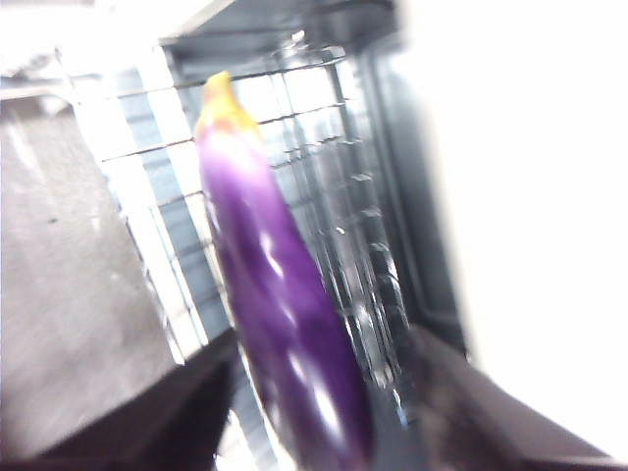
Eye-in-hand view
If you stretched a string from pixel (326, 416) straight to pixel (114, 453), how long would it be (cm)? Format: JSON
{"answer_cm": 6.0}
So which is further, pixel (197, 179) or pixel (497, 255)? Format: JSON
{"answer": "pixel (197, 179)"}
At what distance from the camera does pixel (501, 113) appear (cm)? Format: JSON
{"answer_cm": 14.9}
Pixel (187, 156) and pixel (501, 113): distance (cm)? Format: JSON
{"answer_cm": 15.5}
Could you estimate how far pixel (326, 416) is from the camera (cm)? Format: JSON
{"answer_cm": 11.6}
